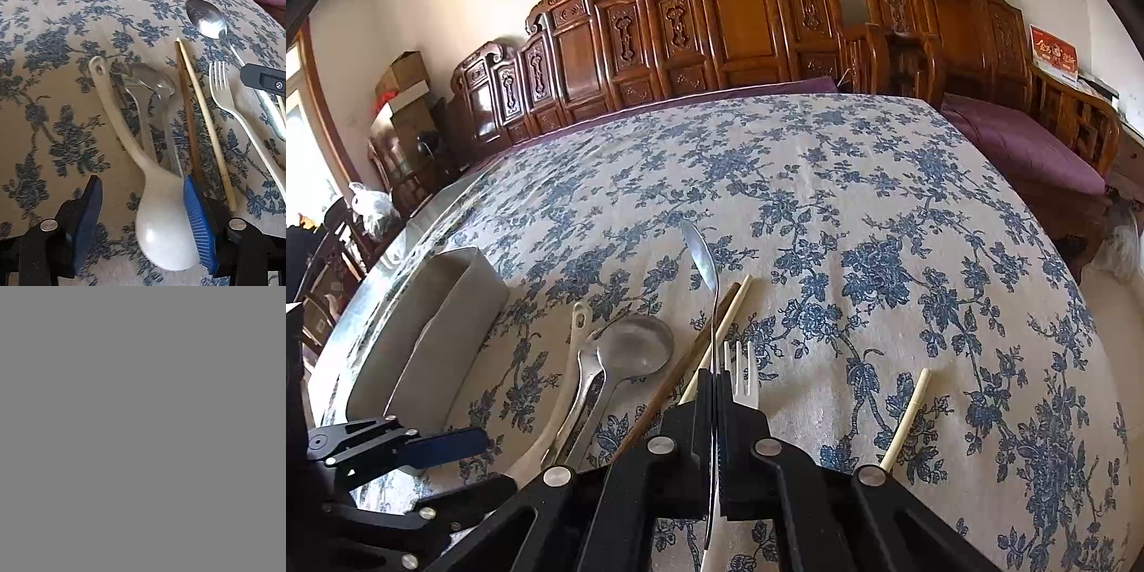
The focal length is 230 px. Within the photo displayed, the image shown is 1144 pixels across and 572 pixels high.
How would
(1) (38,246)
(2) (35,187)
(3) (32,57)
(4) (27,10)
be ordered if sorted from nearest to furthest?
(1) (38,246), (2) (35,187), (3) (32,57), (4) (27,10)

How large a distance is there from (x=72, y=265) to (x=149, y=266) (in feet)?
0.256

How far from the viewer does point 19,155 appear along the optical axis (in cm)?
14.8

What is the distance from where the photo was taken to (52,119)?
0.549 ft

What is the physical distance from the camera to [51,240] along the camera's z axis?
0.240ft

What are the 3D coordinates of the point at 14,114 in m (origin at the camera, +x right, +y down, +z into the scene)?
(-0.101, -0.021, 0.162)

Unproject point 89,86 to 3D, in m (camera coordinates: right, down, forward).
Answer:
(-0.046, -0.047, 0.189)

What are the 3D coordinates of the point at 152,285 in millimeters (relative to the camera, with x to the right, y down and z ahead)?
(6, 88, 124)

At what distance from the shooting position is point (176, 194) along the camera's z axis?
0.131 metres

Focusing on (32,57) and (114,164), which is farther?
(32,57)

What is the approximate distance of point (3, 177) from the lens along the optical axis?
137 mm

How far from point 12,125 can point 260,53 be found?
0.312m

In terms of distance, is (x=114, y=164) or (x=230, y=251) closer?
(x=230, y=251)

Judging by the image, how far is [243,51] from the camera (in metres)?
0.269

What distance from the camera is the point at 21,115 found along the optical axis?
0.163 metres

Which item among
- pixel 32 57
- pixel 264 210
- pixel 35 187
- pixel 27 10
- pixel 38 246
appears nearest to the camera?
pixel 38 246

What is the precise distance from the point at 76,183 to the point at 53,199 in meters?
0.019

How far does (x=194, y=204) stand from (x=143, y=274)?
0.062 m

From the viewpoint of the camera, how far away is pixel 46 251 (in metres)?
0.066

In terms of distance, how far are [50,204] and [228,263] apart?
0.113 meters

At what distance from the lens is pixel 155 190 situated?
13.4 centimetres

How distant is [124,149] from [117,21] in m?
0.169
